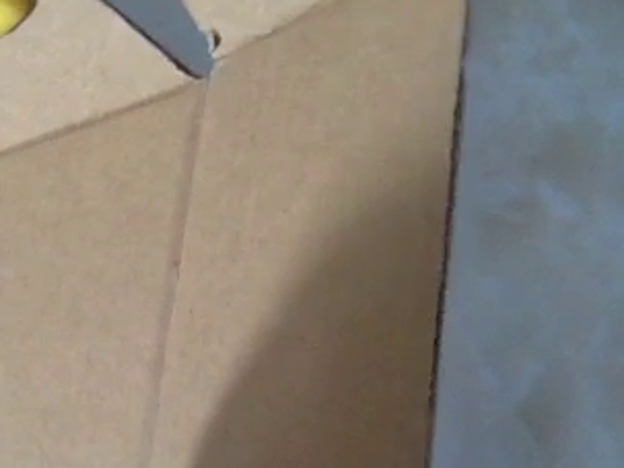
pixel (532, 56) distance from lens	0.428 m.
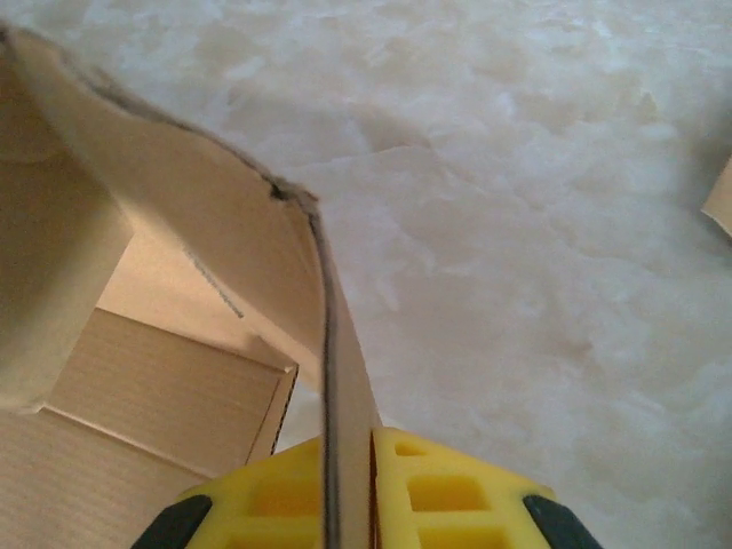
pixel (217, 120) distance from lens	0.262 m.
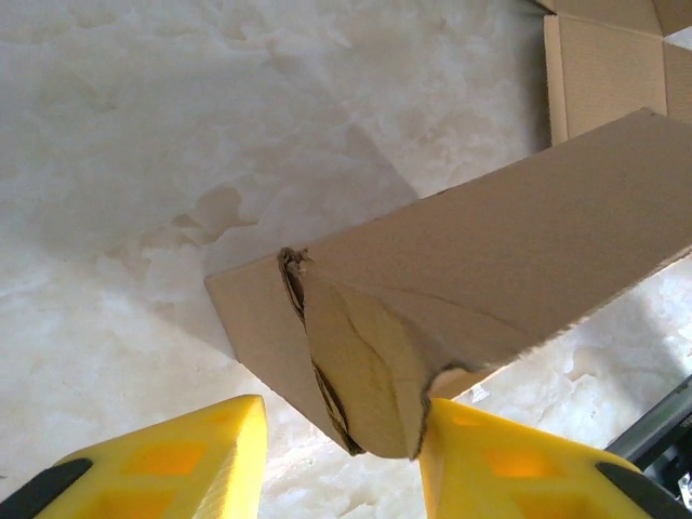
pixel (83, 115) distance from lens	0.215 m.
